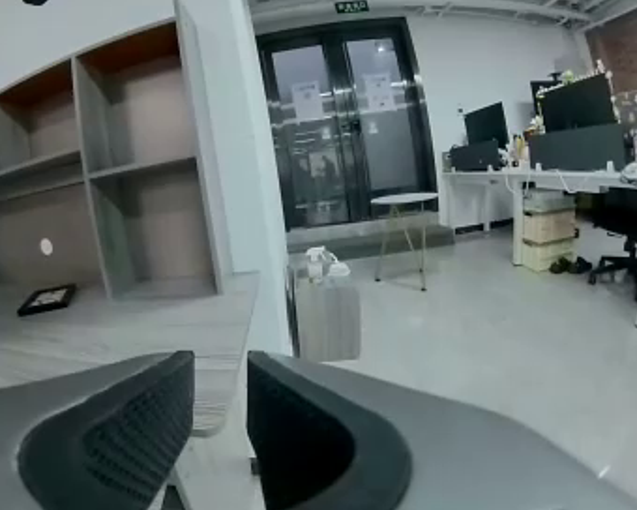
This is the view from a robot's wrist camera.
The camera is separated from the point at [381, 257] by 3110 mm.
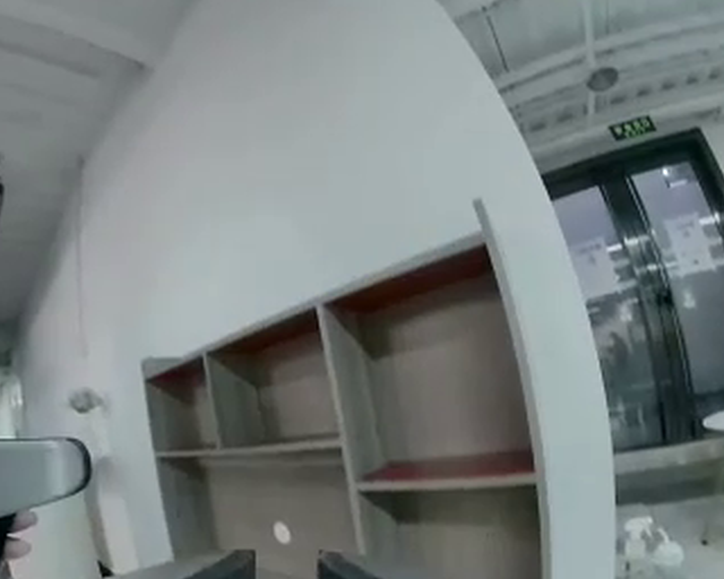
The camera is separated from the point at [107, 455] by 1149 mm.
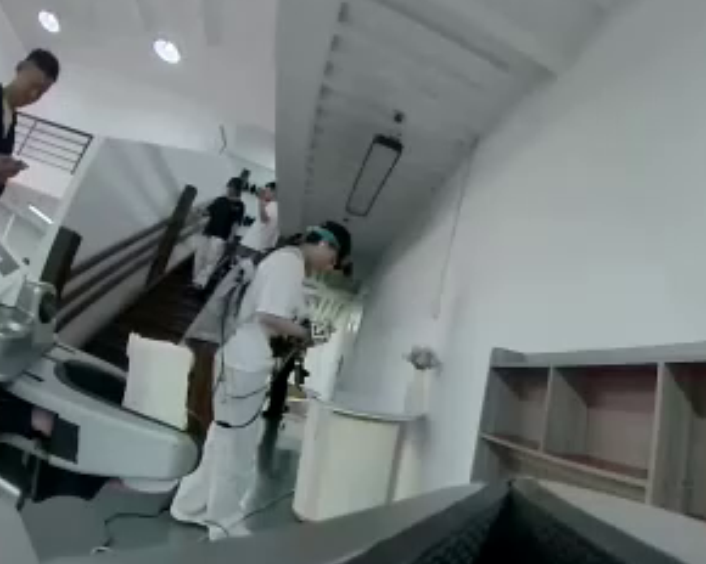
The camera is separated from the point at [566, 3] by 1269 mm.
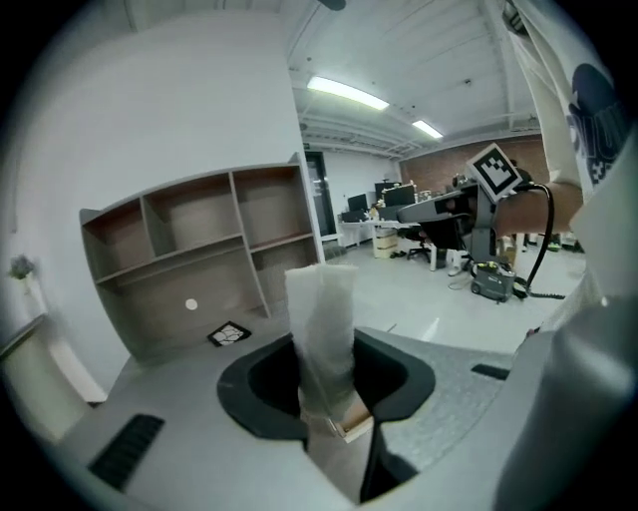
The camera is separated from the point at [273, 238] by 646 mm.
